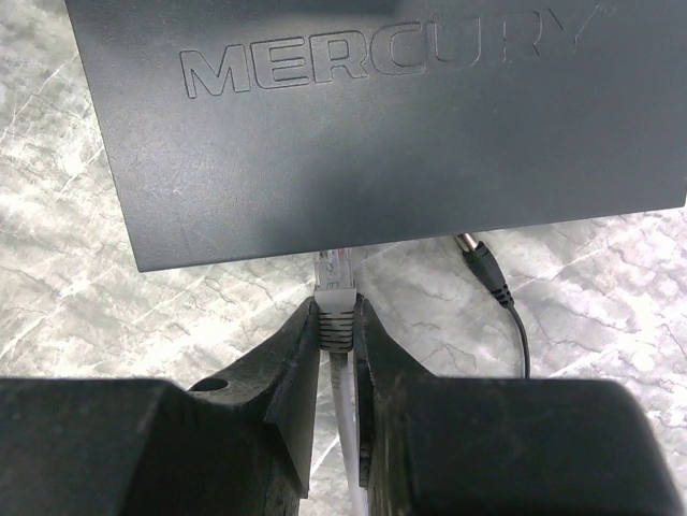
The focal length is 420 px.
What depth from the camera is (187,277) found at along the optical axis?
0.15m

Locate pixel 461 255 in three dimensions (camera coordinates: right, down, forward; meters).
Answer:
(0.038, 0.000, 0.148)

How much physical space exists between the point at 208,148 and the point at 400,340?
0.09m

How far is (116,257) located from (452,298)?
11.8 cm

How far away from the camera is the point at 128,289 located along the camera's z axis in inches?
5.79

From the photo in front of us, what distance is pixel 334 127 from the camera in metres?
0.11

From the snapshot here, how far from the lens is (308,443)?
0.11 m

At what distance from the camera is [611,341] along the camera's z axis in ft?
0.53

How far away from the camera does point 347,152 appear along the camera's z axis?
11.1cm

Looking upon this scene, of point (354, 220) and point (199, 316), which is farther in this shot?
point (199, 316)

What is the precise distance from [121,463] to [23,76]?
14.5 cm

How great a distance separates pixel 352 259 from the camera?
0.15 meters

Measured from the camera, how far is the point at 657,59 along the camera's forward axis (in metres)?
0.11

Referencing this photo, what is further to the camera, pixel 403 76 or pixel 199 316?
pixel 199 316

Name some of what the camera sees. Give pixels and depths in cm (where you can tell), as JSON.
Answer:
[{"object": "clear-tipped grey cable plug", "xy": [335, 271]}, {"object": "black plastic switch box", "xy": [376, 140], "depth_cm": 11.0}]

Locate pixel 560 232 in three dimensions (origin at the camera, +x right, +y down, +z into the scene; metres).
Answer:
(0.073, -0.008, 0.147)

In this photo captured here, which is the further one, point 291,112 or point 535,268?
point 535,268

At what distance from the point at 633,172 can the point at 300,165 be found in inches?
3.60
